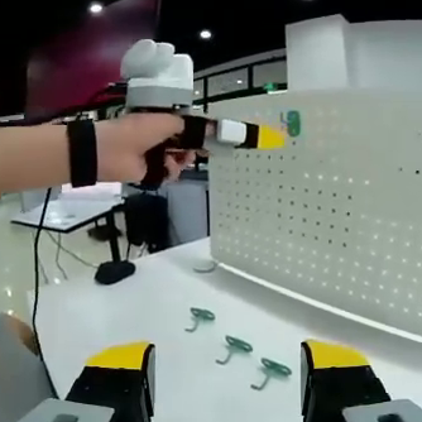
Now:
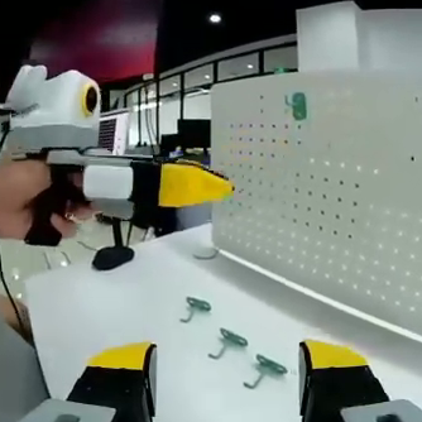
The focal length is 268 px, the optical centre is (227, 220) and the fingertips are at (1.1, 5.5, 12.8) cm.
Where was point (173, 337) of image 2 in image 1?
[180, 346]
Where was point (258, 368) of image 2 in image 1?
[264, 371]
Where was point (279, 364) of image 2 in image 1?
[283, 366]
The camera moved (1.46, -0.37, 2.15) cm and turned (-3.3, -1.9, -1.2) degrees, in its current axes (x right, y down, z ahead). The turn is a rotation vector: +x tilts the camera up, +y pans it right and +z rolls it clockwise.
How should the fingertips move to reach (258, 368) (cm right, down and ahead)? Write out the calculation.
Match in image 1: (264, 371)
Lens distortion: too large to triangulate
Estimated depth ≈ 29.4 cm
Right of the camera ≈ 3.8 cm
Down from the camera ≈ 18.3 cm
Offset = (right, down, depth) − fingertips = (3.8, 18.3, 29.4) − (1.1, 5.5, 12.8) = (2.7, 12.8, 16.6) cm
If I closed now, would that point be between the fingertips? no
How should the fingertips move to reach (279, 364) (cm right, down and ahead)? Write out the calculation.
Match in image 1: (283, 366)
Lens distortion: too large to triangulate
Estimated depth ≈ 27.8 cm
Right of the camera ≈ 6.1 cm
Down from the camera ≈ 17.0 cm
Offset = (right, down, depth) − fingertips = (6.1, 17.0, 27.8) − (1.1, 5.5, 12.8) = (5.0, 11.5, 15.0) cm
If I closed now, would that point be between the fingertips? no
